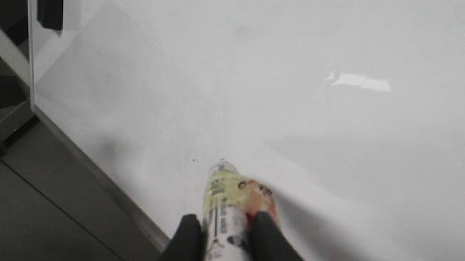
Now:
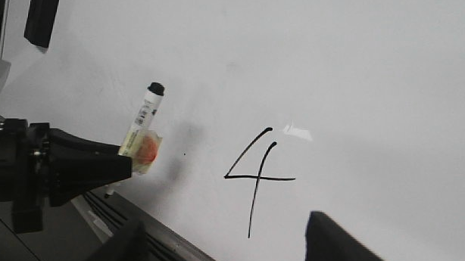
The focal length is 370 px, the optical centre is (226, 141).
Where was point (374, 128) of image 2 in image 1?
out of view
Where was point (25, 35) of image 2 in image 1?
[38, 18]
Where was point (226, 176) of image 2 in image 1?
hidden
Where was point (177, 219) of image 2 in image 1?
hidden
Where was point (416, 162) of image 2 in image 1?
out of view
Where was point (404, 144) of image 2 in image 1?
out of view
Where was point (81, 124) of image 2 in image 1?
[97, 116]
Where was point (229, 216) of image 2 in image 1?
hidden
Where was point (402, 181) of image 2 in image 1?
out of view
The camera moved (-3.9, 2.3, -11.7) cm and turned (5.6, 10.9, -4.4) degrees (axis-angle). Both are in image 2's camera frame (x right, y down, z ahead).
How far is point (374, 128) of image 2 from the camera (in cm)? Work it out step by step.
Match in image 1: out of view, so can't triangulate
Depth by eye ≈ 27.3 cm
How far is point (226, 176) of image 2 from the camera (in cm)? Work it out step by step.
Match in image 1: hidden, so can't triangulate
Depth by eye ≈ 37.0 cm
